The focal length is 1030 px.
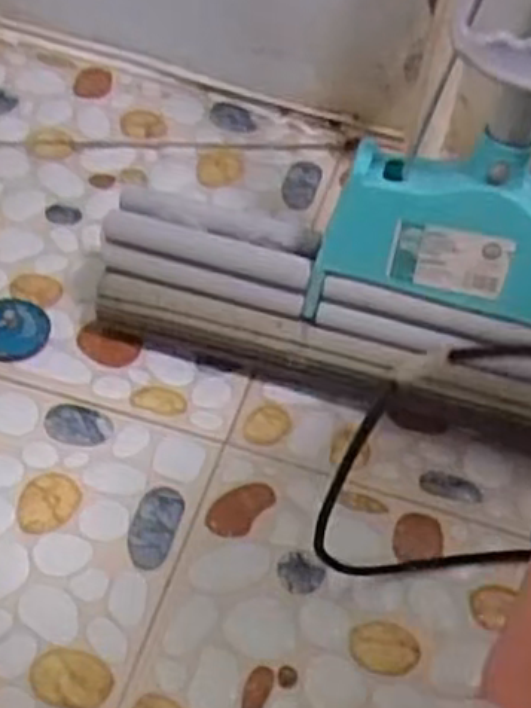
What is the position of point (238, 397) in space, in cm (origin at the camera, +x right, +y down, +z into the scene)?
(-1.6, 2.6, 58.8)

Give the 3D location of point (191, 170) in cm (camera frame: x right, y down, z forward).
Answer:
(-5.1, -12.1, 71.6)

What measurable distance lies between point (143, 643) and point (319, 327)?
0.20m

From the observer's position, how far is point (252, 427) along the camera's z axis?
0.58 meters

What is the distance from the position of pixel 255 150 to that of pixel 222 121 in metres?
0.04

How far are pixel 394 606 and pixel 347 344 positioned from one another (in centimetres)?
14.6

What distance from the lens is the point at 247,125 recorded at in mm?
761

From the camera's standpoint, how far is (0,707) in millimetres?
439

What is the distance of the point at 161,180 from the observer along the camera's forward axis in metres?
0.71

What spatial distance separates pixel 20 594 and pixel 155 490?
0.309ft

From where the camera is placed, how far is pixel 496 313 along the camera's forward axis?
0.55 metres

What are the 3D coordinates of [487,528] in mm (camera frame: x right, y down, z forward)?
(118, 94, 553)

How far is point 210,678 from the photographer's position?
46.4 centimetres

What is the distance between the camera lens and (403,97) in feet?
2.44

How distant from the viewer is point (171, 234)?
570mm

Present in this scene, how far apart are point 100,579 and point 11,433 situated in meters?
0.10

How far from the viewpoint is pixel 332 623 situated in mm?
496

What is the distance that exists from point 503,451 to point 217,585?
7.39 inches
